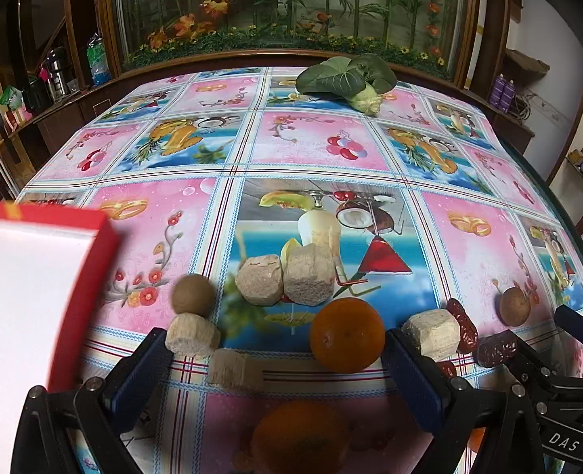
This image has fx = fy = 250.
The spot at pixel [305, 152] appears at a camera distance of 21.5 cm.
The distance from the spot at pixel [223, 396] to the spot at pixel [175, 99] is 41.3 cm.
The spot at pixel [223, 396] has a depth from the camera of 8.8 cm.
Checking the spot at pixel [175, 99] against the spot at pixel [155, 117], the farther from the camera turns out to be the spot at pixel [175, 99].
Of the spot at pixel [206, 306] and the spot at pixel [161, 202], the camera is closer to the spot at pixel [206, 306].
